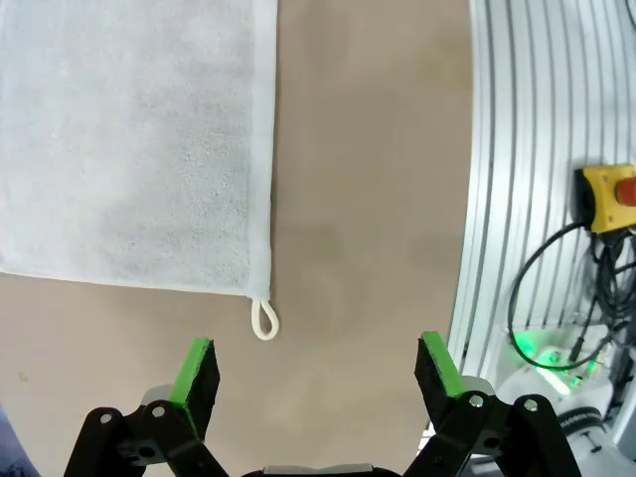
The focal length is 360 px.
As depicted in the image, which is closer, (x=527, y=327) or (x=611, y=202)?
(x=611, y=202)

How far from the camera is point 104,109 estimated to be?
25.3 centimetres

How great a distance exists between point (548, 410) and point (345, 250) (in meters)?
0.203

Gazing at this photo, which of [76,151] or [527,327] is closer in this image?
[76,151]

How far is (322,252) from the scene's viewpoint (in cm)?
27.6

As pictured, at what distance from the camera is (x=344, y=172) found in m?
0.260

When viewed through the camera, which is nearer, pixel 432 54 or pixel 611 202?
pixel 432 54

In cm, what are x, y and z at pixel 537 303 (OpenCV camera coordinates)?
(29.8, 7.9, 42.3)

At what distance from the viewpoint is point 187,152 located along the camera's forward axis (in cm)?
26.1

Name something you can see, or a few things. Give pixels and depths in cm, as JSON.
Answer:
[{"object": "red button", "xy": [627, 192], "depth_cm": 29.8}, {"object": "towel", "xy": [130, 139], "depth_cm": 25.9}]

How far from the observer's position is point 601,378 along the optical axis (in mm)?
372

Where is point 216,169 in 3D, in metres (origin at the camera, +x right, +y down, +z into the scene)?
(-0.077, -0.057, 0.263)

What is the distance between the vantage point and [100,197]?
10.72 inches

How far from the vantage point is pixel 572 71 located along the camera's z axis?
343 mm

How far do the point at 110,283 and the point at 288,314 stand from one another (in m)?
0.167

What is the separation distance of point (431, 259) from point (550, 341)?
1.008ft

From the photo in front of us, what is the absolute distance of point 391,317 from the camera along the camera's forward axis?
0.938ft

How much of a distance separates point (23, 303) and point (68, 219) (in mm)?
139
